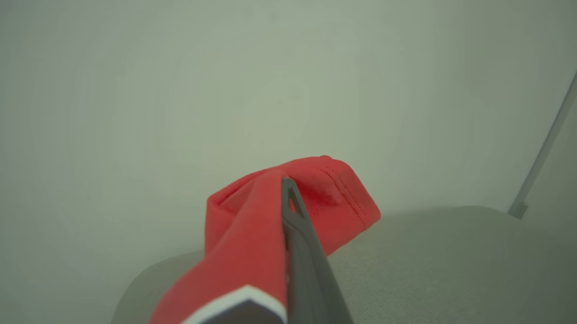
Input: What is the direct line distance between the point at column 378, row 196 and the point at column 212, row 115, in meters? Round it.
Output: 0.47 meters.
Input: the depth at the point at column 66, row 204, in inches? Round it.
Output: 15 inches.
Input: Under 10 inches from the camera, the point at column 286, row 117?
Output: No.
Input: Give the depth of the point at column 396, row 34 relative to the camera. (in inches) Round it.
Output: 17 inches.
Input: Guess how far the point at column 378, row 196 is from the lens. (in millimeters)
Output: 606 millimeters.
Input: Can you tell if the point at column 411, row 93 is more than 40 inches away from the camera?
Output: No.
